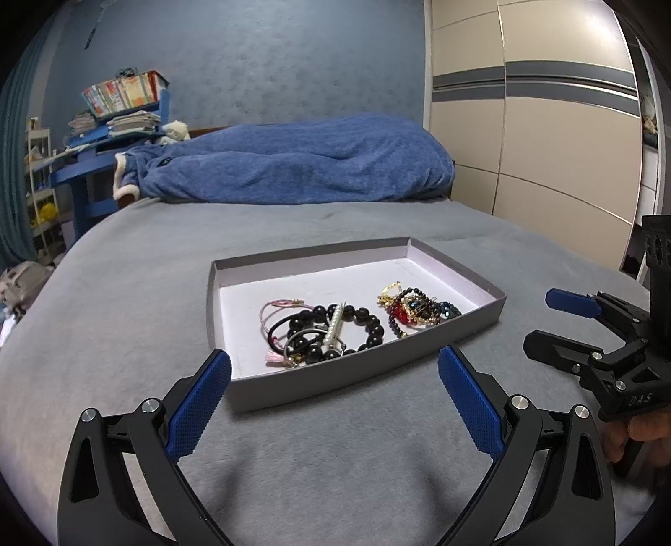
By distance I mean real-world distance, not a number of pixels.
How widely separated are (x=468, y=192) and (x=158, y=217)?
174.6 cm

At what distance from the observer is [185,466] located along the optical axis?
10.5 cm

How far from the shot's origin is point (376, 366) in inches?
7.11

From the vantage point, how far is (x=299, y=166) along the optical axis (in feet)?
2.882

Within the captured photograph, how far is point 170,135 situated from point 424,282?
161.8 centimetres

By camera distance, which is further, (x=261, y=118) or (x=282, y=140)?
(x=261, y=118)

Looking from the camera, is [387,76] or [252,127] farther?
[387,76]

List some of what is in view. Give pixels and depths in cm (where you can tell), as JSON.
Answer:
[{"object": "blue blanket", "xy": [294, 168], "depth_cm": 87.3}, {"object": "white pearl strand", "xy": [336, 326]}, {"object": "shallow grey tray", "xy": [361, 376], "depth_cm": 18.0}]

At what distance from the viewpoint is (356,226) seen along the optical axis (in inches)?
22.53

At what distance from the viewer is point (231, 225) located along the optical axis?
21.29 inches

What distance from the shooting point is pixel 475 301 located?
289 mm

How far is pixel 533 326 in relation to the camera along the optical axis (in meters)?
0.247

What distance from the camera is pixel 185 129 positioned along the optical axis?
3.865 feet

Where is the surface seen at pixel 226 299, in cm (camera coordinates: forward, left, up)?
(27.2, 12.3, -2.5)

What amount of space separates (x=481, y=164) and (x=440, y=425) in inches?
67.45

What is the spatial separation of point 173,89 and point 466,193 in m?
2.112

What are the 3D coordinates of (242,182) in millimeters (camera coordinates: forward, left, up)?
(834, 335, 340)

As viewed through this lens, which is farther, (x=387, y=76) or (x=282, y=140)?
(x=387, y=76)
